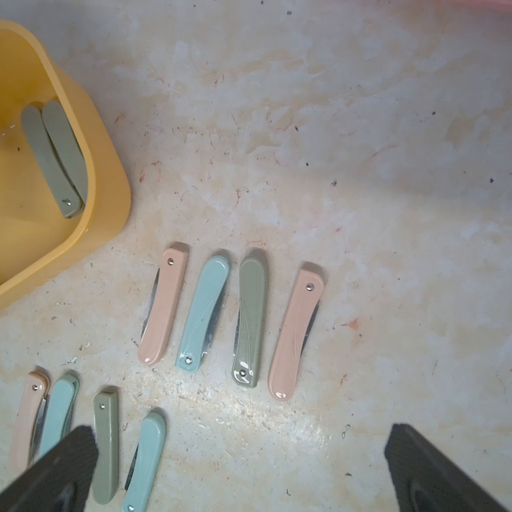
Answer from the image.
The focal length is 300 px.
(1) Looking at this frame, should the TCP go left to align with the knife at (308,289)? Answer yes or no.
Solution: no
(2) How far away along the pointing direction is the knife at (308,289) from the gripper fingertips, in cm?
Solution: roughly 13.7 centimeters
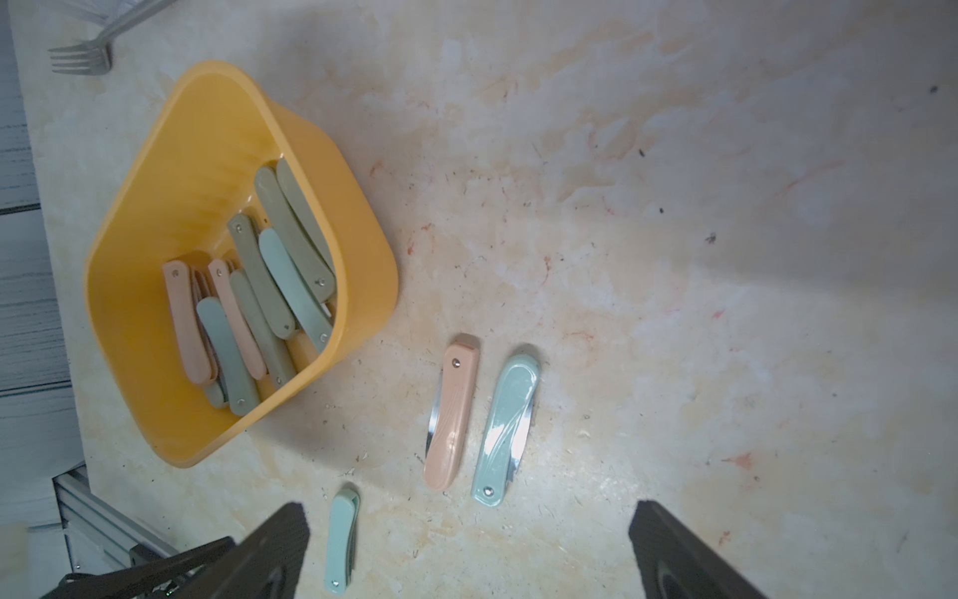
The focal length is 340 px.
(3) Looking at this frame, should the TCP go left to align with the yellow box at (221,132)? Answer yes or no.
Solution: yes
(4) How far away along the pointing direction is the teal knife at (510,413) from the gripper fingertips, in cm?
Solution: roughly 9.2 centimeters
